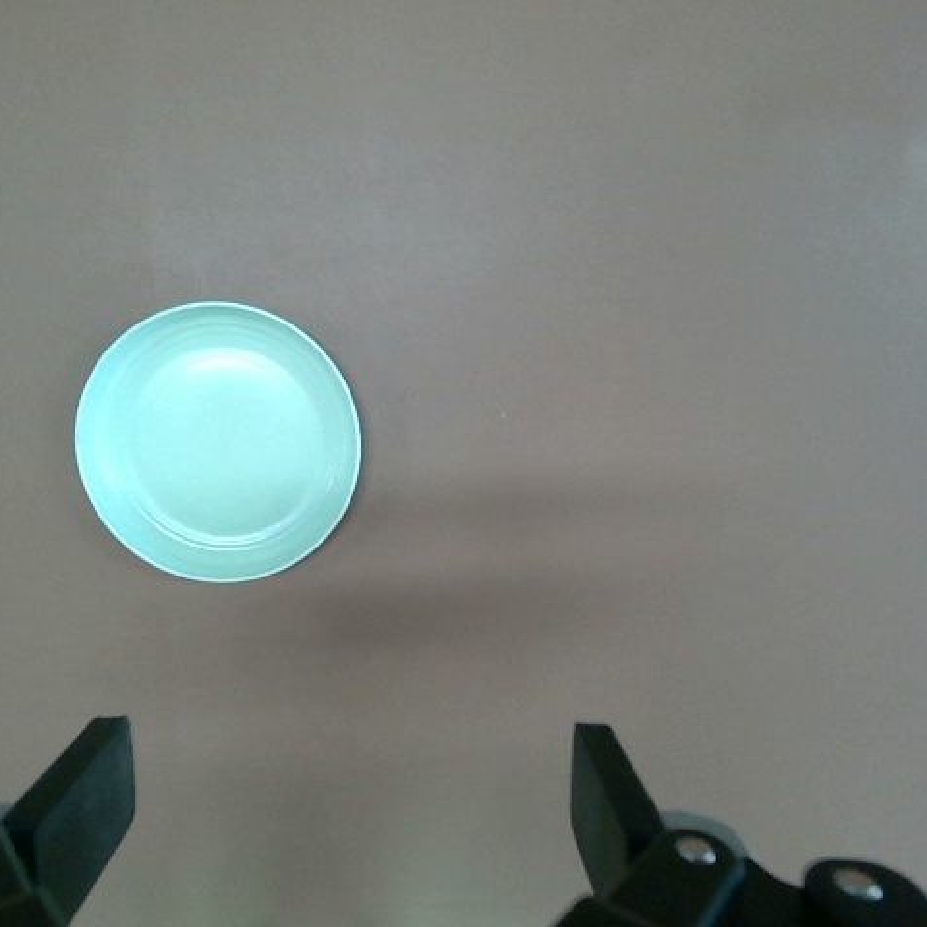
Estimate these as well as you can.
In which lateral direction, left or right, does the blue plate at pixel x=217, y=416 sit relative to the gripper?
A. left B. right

A

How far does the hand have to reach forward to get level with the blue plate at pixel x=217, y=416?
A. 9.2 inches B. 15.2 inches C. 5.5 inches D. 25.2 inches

B

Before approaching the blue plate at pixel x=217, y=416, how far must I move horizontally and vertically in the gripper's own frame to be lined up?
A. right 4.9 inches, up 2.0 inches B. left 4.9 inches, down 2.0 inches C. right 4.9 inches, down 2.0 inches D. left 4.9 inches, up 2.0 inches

D

